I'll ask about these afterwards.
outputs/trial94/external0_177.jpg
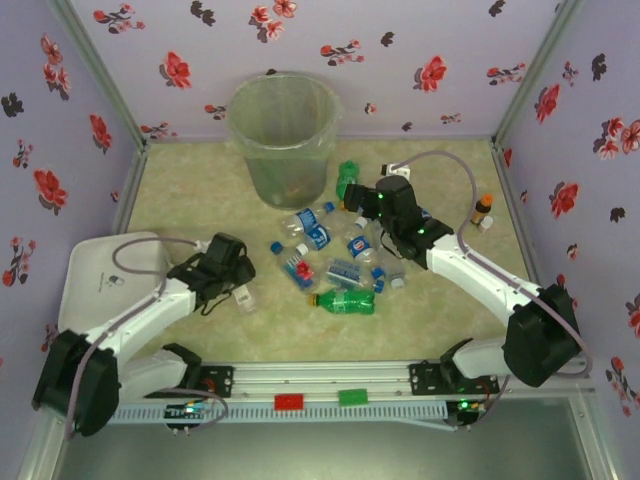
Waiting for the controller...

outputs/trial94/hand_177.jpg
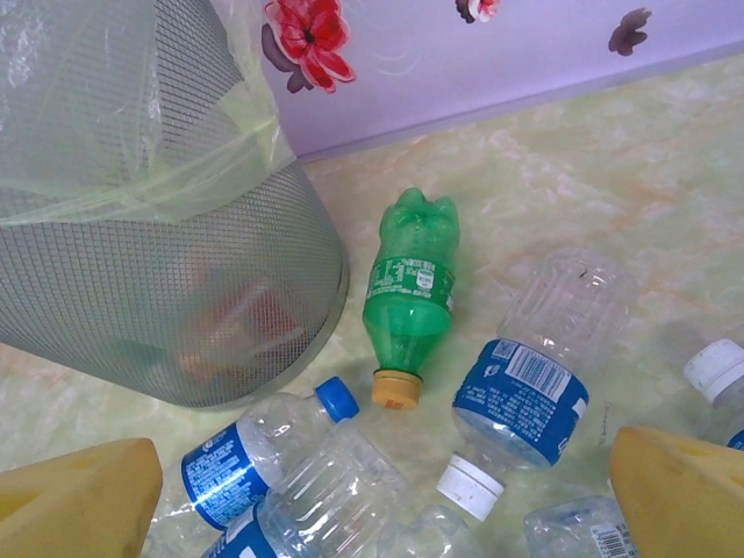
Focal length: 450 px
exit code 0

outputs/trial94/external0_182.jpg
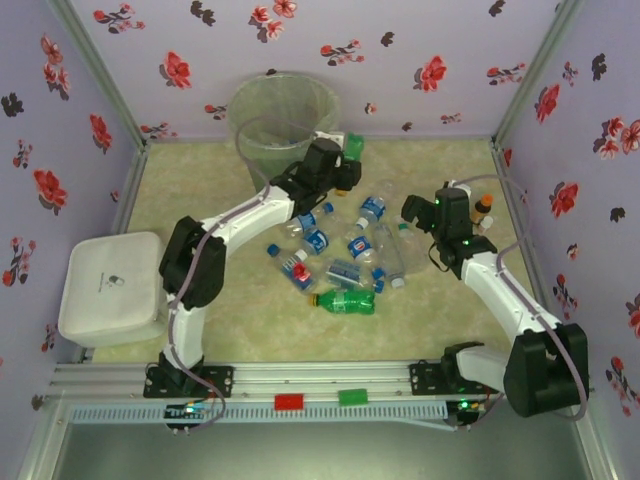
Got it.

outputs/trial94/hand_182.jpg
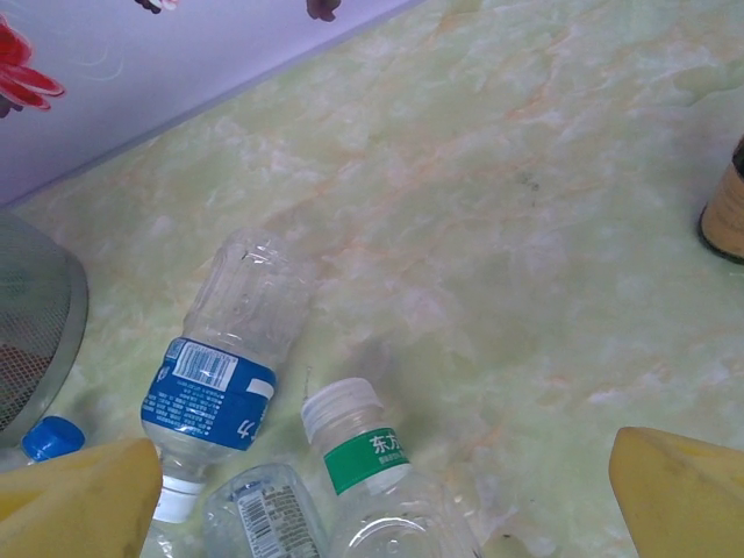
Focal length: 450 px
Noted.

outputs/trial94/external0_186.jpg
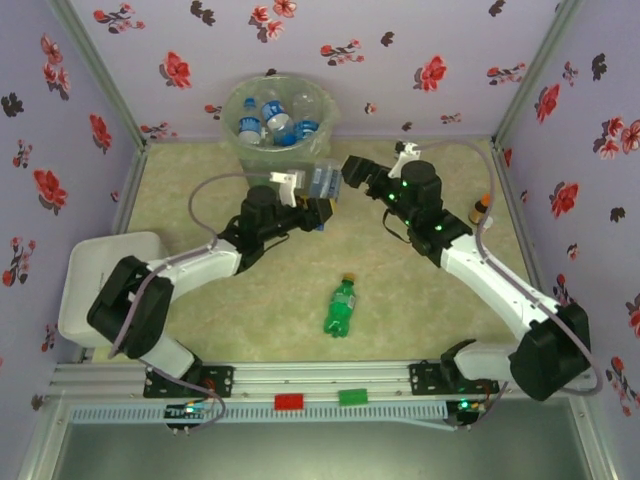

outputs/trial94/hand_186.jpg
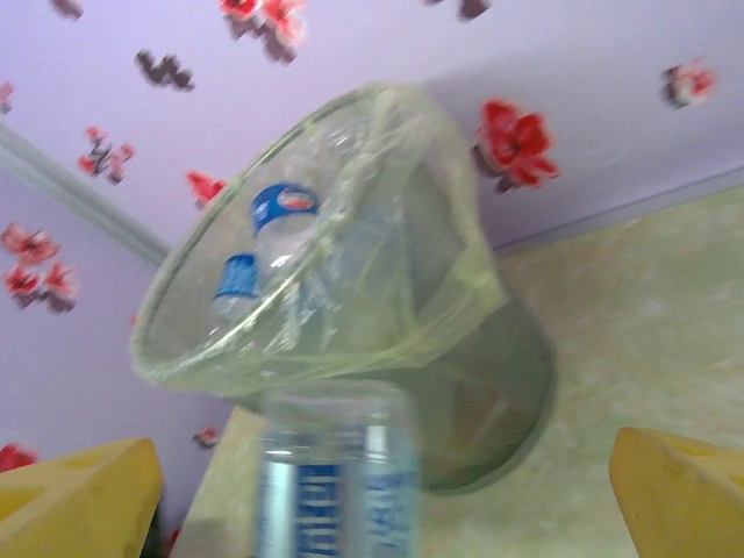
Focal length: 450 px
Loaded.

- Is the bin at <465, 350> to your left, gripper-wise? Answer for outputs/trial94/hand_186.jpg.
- No
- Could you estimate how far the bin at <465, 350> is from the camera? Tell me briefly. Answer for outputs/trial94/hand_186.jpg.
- Somewhere near 30.3 centimeters.
